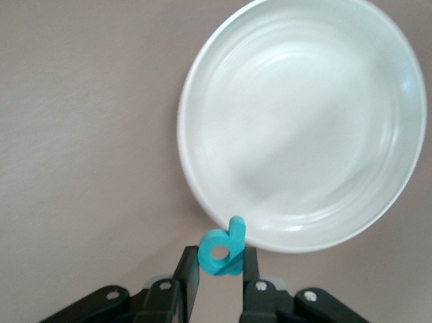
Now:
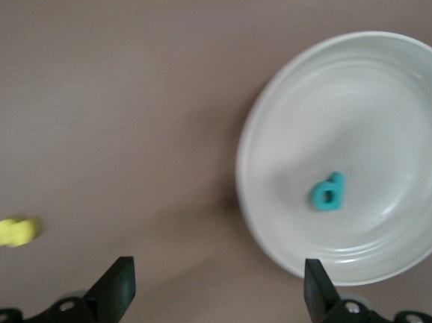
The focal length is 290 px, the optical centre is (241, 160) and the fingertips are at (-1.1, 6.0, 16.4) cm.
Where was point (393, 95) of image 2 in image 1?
[331, 53]
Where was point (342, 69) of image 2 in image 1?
[275, 32]
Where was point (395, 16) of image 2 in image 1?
out of view
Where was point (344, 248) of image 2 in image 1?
[311, 213]
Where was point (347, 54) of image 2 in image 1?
[277, 17]
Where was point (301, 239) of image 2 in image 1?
[269, 212]
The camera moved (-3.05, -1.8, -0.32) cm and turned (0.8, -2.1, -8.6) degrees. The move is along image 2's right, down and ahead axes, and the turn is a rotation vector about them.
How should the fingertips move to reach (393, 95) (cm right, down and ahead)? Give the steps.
Same point in image 1: (331, 53)
Lens distortion: small
Without the rotation = (331, 53) rotated by (-0.8, 2.1, 8.6) degrees = (357, 72)
Disparity in x = 357 - 393 = -36 px
Pixels from centre = 357 - 241 = 116 px
Depth = (focal length * move right - pixels from centre * move ahead) / disparity = (290 * (-3.05) - 116 * (-0.32)) / (-36) = (-884.5 - (-37.12)) / (-36) = -847.38 / (-36) = 23.5 cm
Right of the camera ≈ 12.5 cm
Down from the camera ≈ -5.3 cm
From the fingertips = (right, down, depth) - fingertips = (12.5, -5.3, 23.5) - (-1.1, 6.0, 16.4) = (13.6, -11.3, 7.1) cm
Between the fingers? no
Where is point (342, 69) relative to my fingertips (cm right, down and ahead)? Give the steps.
Same point in image 1: (275, 32)
Lens distortion: small
Without the rotation = (275, 32) rotated by (-0.8, 2.1, 8.6) degrees = (304, 43)
Disparity in x = 304 - 342 = -38 px
Pixels from centre = 304 - 241 = 63 px
Depth = (focal length * move right - pixels from centre * move ahead) / disparity = (290 * (-3.05) - 63 * (-0.32)) / (-38) = (-884.5 - (-20.16)) / (-38) = -864.34 / (-38) = 22.7 cm
Right of the camera = (x - centre x) * depth / focal length = (342 - 241) * 22.7 / 290 = 7.9 cm
Down from the camera = (y - centre y) * depth / focal length = (69 - 160) * 22.7 / 290 = -7.1 cm
From the fingertips = (right, down, depth) - fingertips = (7.9, -7.1, 22.7) - (-1.1, 6.0, 16.4) = (9.0, -13.1, 6.3) cm
Between the fingers? no
